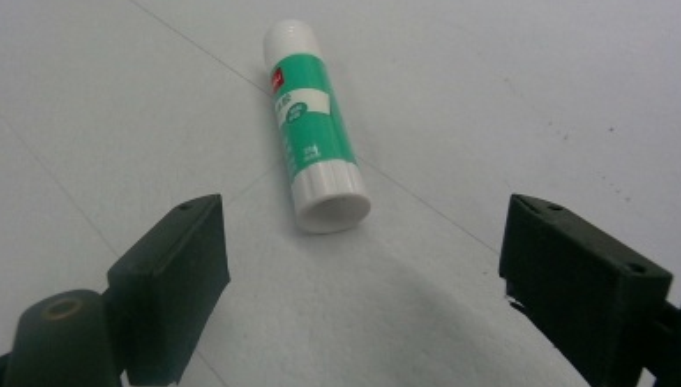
- Which is the more distant of the point at (657,361) and the point at (623,234)? Answer in JSON.
- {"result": "point at (623,234)"}
- Work out how far the point at (223,158) is from the camera's viewpoint. Give it in metres. No need to be exact. Answer in JSON.
- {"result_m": 0.16}
- Find the depth of the point at (634,13). Give it in metres. No need to be exact. Answer in JSON.
- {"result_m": 0.22}
- Looking at this photo, what's the depth of the point at (295,294)? Give it in metres. No need to be exact. Answer in JSON.
- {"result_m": 0.13}
- At what distance from the camera does the point at (456,371) appear? Give it in metres. No need to be exact. Answer in JSON.
- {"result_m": 0.12}
